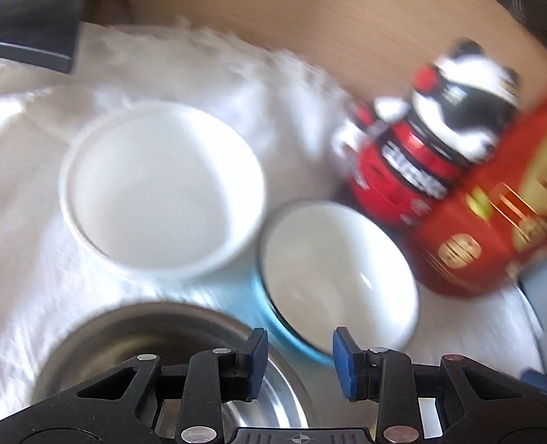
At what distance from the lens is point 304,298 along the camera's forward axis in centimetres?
30.0

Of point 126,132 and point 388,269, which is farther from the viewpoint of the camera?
point 388,269

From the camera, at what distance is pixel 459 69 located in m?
0.227

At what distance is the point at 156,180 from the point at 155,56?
0.146 metres

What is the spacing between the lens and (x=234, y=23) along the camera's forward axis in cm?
34.3

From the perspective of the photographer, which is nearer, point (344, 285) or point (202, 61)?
point (344, 285)

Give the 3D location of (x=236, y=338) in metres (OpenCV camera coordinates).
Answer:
(-0.024, 0.072, 0.206)

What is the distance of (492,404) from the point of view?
0.058 m

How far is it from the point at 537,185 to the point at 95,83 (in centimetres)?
43.5

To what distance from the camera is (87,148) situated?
0.223 m

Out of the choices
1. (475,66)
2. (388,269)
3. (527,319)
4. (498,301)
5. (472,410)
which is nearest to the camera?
(472,410)

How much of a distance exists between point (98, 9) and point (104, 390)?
1.430ft

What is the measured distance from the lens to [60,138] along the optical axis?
27.0 cm

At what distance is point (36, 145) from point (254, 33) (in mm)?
255

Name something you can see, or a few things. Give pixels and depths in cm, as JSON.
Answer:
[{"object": "steel bowl", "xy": [160, 330], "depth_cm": 20.3}, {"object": "white bowl", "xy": [160, 188], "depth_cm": 28.1}]

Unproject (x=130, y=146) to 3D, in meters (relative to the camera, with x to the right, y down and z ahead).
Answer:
(-0.115, -0.062, 0.254)

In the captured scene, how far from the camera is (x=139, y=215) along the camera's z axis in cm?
27.1

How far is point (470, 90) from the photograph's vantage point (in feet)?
0.740
